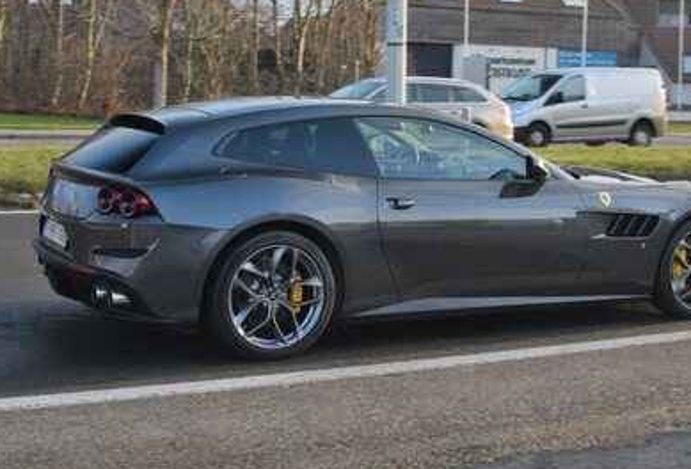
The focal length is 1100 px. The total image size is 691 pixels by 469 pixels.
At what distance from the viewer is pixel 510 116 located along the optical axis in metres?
22.3

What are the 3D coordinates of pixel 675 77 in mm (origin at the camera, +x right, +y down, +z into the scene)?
(17309, -8236, 56911)

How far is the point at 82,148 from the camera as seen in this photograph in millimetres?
6603

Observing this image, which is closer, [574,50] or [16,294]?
[16,294]

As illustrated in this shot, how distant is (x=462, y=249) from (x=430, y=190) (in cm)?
39

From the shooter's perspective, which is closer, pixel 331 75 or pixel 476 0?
pixel 331 75

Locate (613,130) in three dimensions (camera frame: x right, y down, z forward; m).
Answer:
(6.09, -2.36, 24.74)

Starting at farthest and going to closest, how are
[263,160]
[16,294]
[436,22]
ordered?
[436,22] > [16,294] > [263,160]

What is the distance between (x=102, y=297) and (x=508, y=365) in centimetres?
226

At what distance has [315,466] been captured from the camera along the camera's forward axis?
14.9ft

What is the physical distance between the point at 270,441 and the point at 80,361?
5.42ft

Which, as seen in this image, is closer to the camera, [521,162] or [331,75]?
[521,162]

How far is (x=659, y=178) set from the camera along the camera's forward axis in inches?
647

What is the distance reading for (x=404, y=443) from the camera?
15.9 ft

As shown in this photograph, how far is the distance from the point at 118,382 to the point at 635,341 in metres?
3.14

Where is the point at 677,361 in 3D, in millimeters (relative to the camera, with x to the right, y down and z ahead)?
(1922, 735, 6302)

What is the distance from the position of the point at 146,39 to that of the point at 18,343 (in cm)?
3408

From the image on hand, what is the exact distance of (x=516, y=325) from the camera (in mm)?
7104

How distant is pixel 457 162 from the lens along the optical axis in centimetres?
662

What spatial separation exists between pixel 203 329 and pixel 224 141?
1051 mm

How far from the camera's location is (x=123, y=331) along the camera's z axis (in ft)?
22.1

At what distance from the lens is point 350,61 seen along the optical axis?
136 ft

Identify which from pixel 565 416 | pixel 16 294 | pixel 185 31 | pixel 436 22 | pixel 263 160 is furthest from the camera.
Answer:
pixel 436 22
